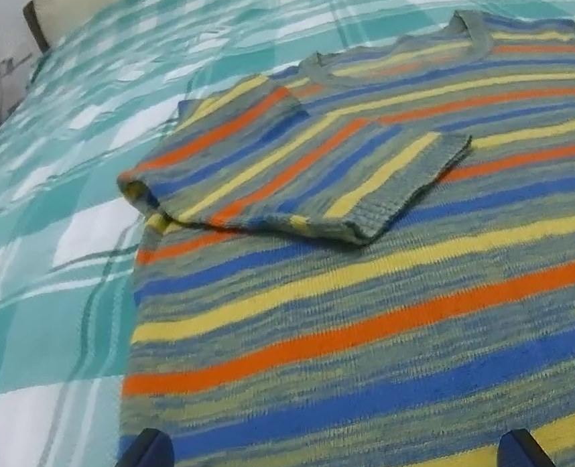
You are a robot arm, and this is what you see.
Q1. How far off is point x=236, y=338 from point x=70, y=174?
Options: 211 millimeters | 334 millimeters | 133 millimeters | 84 millimeters
A1. 334 millimeters

Q2. Q: distance between point x=480, y=252 and the teal plaid bedspread at x=23, y=303?
Options: 464 millimeters | 783 millimeters | 276 millimeters
A2. 276 millimeters

Q3. Give the 3D distance separating point x=380, y=196 and point x=342, y=442.
Options: 103 millimeters | 35 millimeters | 72 millimeters | 50 millimeters
A3. 103 millimeters

Q4. depth of the teal plaid bedspread at x=23, y=303
Options: 242 millimeters | 344 millimeters
A4. 242 millimeters

Q5. Of point x=466, y=367 and point x=380, y=196, which one is farther from the camera?
Options: point x=466, y=367 | point x=380, y=196
A5. point x=380, y=196

